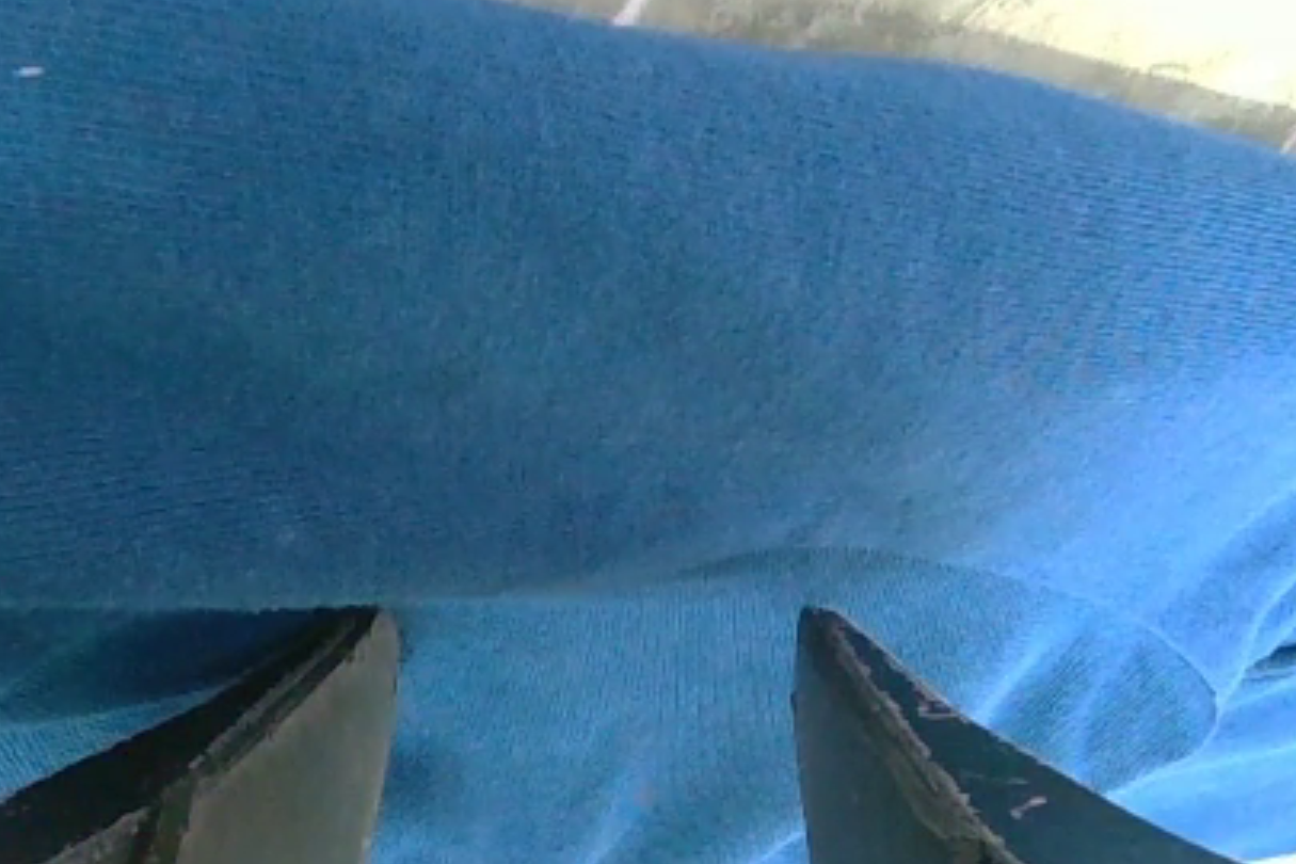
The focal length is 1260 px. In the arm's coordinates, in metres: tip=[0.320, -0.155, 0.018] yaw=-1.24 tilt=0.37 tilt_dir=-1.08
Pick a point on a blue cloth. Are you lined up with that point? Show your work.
Blue cloth: pixel (123, 289)
Going straight down, the gripper lands at: (585, 630)
Offset right in the image ~ -0.035 m
Offset up in the image ~ 0.071 m
Image right, in the arm's axes = (cos(yaw), sin(yaw)) = (cos(-1.24), sin(-1.24)) = (0.325, -0.946)
Image up, in the arm's axes = (-sin(yaw), cos(yaw)) = (0.946, 0.325)
Move = offset right * image right + offset up * image up = -0.035 * (0.325, -0.946) + 0.071 * (0.946, 0.325) = (0.056, 0.056) m
Goal = tip + move = (0.320, -0.155) + (0.056, 0.056) = (0.376, -0.099) m
Distance to move = sqrt(0.056**2 + 0.056**2) = 0.079 m
Lined up (within 0.02 m)? 0.079 >= 0.02, so no
